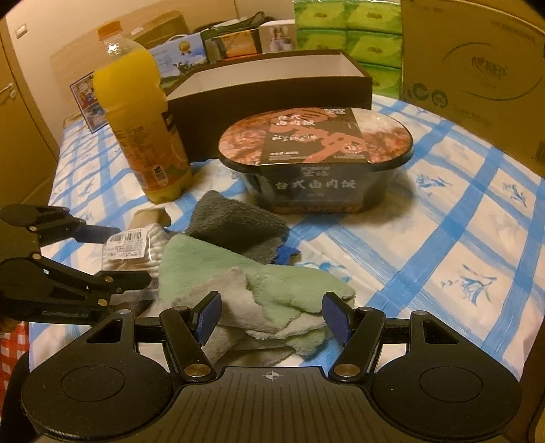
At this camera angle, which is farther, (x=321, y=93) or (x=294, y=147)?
(x=321, y=93)

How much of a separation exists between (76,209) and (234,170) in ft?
1.27

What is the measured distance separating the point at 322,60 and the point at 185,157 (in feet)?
1.22

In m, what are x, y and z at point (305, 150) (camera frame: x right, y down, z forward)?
(0.031, -0.079, 0.228)

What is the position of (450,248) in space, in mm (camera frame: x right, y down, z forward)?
(195, 14, 230)

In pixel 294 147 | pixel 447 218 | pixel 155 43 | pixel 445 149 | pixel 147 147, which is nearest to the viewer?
pixel 294 147

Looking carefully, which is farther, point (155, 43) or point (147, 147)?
point (155, 43)

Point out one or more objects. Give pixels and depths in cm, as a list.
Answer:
- dark grey plush cloth (234,221): 22.6 cm
- pale green plush cloth (218,269): 19.7 cm

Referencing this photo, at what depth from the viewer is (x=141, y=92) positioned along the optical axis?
245mm

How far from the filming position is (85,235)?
20.2 centimetres

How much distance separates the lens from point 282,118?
0.28m

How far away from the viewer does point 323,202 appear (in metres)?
0.27

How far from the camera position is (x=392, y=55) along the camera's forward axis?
41.2 centimetres

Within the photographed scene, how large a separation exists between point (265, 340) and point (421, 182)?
0.926 ft

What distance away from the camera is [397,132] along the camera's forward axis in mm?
236

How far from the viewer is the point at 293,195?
0.866ft

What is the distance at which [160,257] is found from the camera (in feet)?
0.71

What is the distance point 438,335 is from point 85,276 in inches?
8.19
